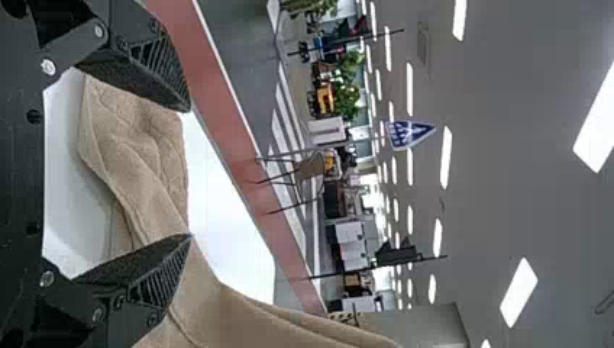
Between the towel seen at <136, 137> and point <498, 306>, the one closer to the camera is the towel seen at <136, 137>.
Straight-line distance, point <64, 108> to point <498, 306>: 17.0 ft.
Comparing point <472, 234> and point <64, 108>, the smaller distance from the camera belongs to point <64, 108>.
